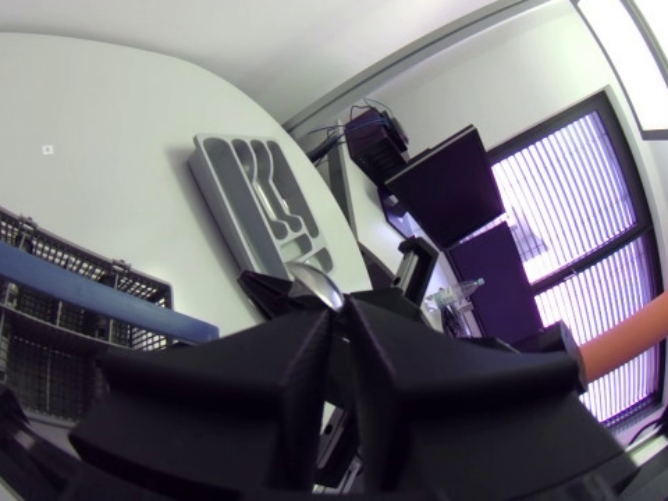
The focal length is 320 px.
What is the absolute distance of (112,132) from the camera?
0.389 meters

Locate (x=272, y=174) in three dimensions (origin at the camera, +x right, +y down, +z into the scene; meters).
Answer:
(-0.142, -0.172, 0.695)

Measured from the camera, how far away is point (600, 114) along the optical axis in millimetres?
1567

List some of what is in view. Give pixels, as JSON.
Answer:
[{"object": "drawer organizer", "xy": [210, 164]}]

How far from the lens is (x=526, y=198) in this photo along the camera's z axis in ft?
6.673

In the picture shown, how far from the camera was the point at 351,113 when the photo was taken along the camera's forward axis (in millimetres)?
1470

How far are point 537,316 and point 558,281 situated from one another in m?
0.650

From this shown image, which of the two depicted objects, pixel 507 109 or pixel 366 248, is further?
pixel 507 109

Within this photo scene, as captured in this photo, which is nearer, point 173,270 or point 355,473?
point 173,270

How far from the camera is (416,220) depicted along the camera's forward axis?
1.475m

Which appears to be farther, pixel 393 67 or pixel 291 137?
pixel 291 137

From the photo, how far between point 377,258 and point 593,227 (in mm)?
2051

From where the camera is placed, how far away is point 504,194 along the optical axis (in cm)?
207.5

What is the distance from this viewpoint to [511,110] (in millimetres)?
1774

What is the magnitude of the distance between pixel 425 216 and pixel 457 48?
1214 millimetres

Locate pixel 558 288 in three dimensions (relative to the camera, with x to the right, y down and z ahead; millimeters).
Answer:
(1808, 345, 2073)

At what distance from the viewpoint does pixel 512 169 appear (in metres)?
2.011

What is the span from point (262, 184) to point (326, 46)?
0.627m
